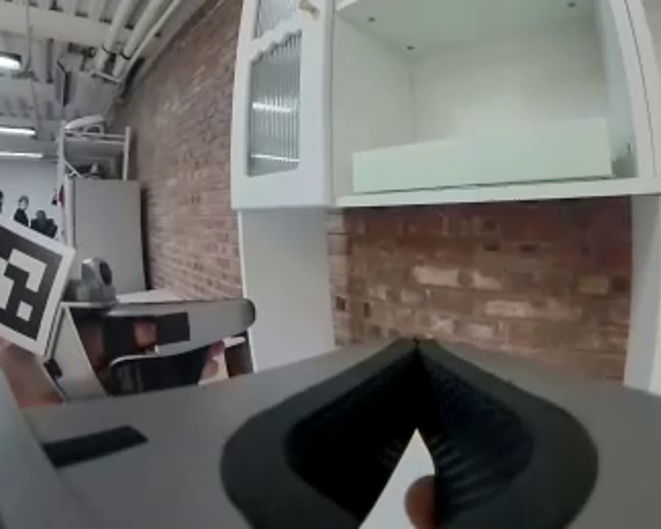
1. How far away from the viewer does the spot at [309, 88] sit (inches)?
Close to 17.1 in.
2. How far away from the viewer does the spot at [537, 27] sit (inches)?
Close to 13.9 in.
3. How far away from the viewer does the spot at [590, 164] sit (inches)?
Close to 8.0 in.
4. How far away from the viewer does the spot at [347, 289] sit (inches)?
Close to 36.0 in.
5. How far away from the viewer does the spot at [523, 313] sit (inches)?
Close to 22.3 in.
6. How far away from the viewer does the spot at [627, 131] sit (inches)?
Close to 7.9 in.
